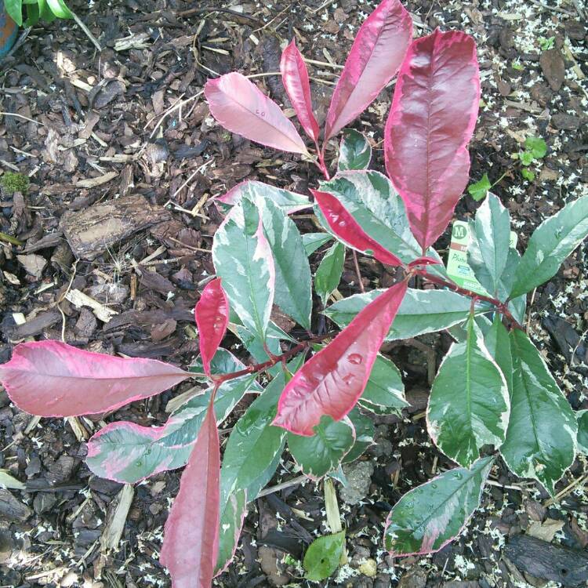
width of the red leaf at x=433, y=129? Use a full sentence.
The breadth of the red leaf at x=433, y=129 is about 43 mm.
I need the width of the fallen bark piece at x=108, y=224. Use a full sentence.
The real width of the fallen bark piece at x=108, y=224 is roughly 33 mm.
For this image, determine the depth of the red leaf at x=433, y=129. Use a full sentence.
The distance between the camera and the red leaf at x=433, y=129 comes out to 378 mm.
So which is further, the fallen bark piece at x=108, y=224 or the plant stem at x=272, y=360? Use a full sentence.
Depth comparison of the fallen bark piece at x=108, y=224 and the plant stem at x=272, y=360: the farther is the fallen bark piece.
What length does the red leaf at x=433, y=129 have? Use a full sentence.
The true length of the red leaf at x=433, y=129, not its pixel size, is 109 mm.
